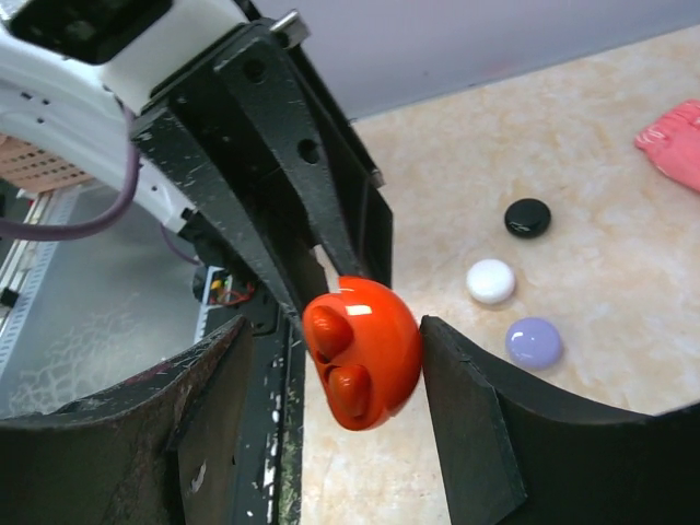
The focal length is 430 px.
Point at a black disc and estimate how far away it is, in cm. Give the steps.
Location: (528, 216)
Edges: (504, 218), (550, 218)
Apparent size = 550 - 504 = 46 px
Physical size ~ 4.7 cm
Distance = focal length * physical size / apparent size = 430 * 4.7 / 46 = 43.9 cm
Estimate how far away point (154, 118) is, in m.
0.153
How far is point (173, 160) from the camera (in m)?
0.160
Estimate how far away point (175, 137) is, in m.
0.156
